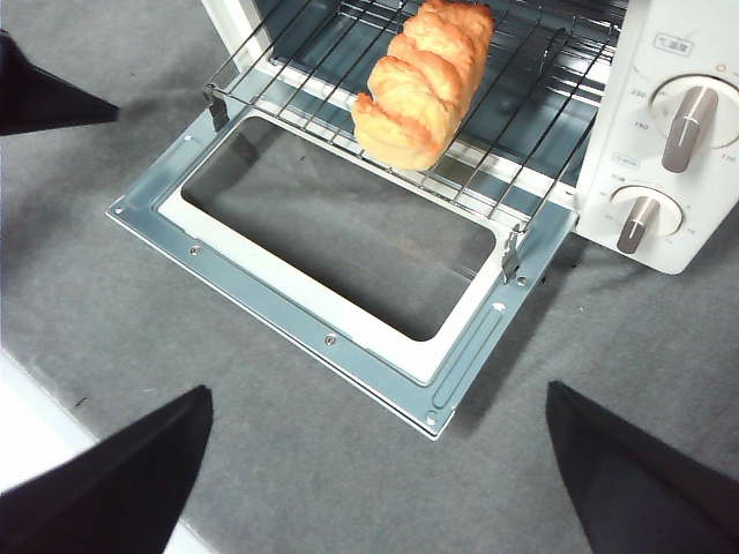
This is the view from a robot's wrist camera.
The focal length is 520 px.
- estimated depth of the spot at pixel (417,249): 38 cm.
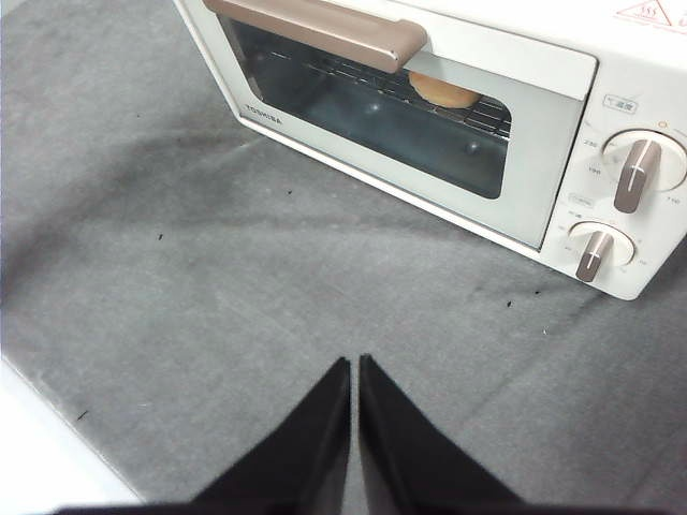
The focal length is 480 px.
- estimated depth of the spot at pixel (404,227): 41 cm.
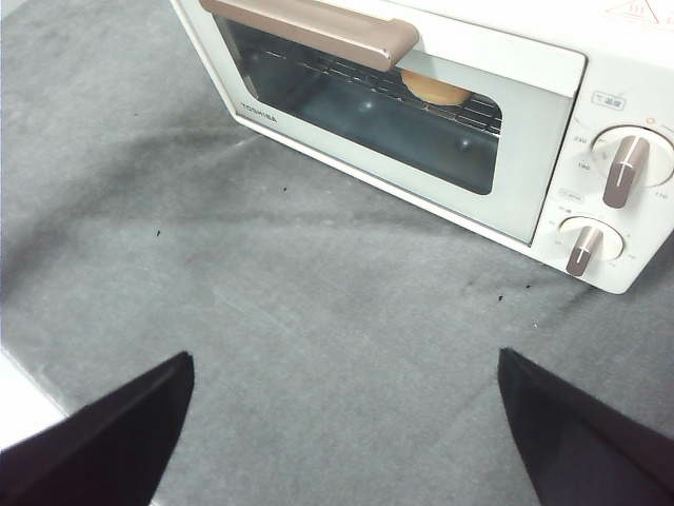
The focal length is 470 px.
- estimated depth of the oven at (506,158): 28 cm.
